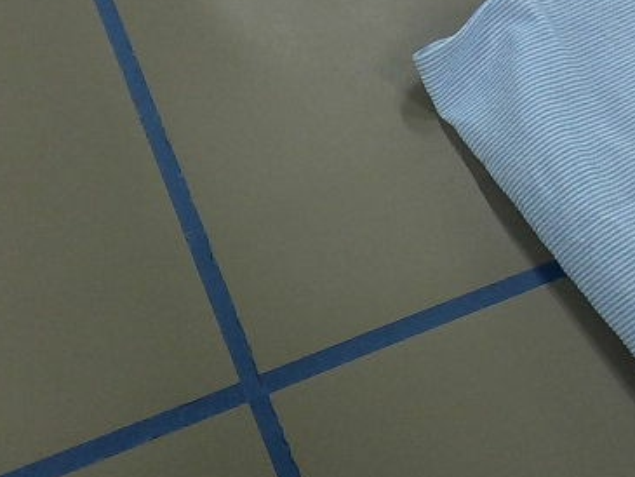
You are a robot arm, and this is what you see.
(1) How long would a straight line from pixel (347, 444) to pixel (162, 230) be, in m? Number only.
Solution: 0.135
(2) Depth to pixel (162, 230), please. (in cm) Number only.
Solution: 39.5
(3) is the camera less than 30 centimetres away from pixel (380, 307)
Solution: no
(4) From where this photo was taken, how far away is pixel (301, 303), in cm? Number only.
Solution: 38.4
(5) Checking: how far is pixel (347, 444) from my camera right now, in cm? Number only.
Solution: 35.7
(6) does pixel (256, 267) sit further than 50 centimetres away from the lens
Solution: no
